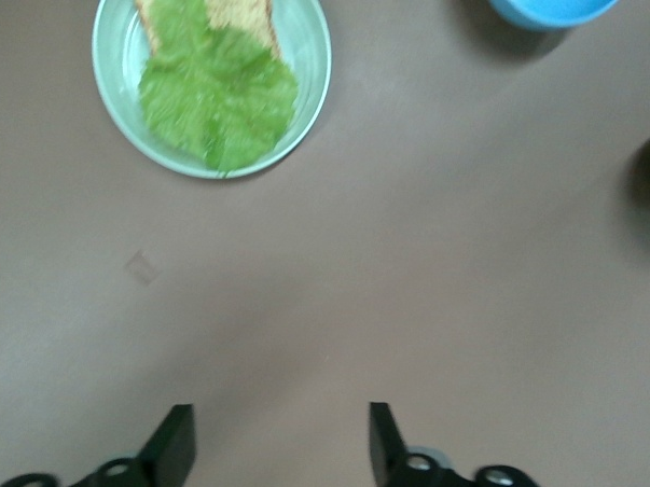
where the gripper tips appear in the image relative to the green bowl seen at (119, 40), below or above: below
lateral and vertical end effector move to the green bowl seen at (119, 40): 5.9 inches left; 9.2 inches up
